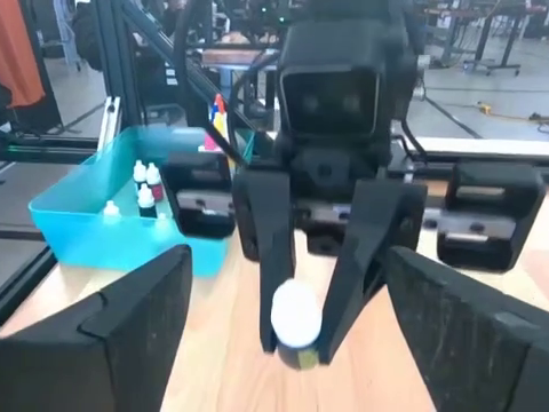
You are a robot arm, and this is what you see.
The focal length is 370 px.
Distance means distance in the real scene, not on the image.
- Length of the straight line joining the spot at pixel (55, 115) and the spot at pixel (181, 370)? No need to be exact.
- 3.51 metres
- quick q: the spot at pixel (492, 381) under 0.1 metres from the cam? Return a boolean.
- true
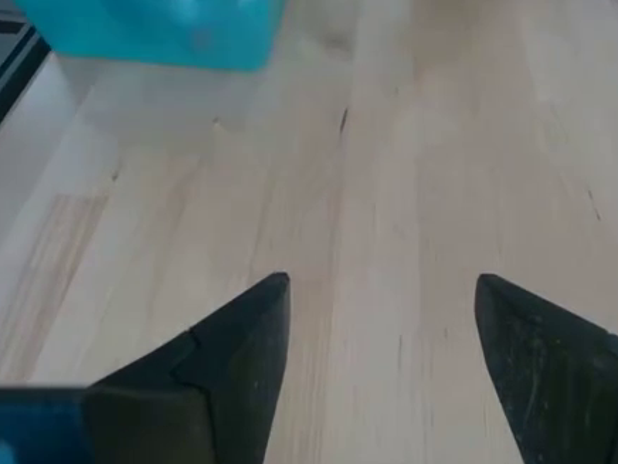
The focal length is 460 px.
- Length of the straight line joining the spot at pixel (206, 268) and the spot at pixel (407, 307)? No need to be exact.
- 0.11 metres
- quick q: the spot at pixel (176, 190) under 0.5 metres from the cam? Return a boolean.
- true
